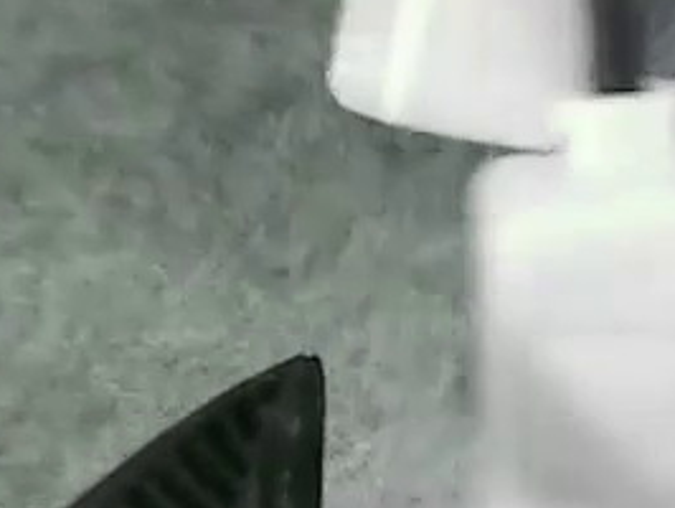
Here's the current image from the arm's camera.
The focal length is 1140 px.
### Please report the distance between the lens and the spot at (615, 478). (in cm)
11.1 cm.

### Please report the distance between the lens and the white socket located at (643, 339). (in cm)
10.8 cm.

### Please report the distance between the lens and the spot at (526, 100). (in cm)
11.9 cm.

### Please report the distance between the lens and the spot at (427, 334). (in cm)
14.4 cm.

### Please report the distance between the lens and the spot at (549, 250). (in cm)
10.8 cm.

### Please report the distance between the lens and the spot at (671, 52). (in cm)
13.8 cm.

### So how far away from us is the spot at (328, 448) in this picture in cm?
14.6 cm.

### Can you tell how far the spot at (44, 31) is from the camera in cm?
13.5 cm.

